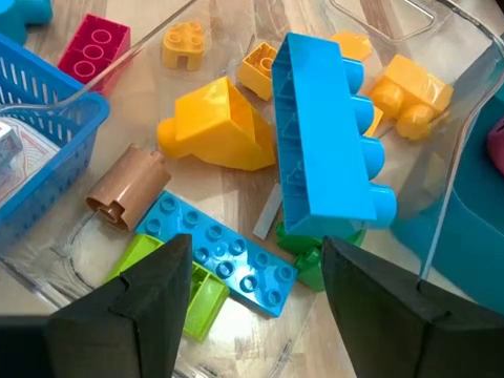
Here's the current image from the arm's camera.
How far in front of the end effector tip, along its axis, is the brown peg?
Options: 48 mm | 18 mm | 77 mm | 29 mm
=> 77 mm
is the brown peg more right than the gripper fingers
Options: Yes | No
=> No
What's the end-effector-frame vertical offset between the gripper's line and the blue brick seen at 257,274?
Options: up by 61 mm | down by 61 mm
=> down by 61 mm
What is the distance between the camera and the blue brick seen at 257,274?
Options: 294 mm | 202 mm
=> 202 mm
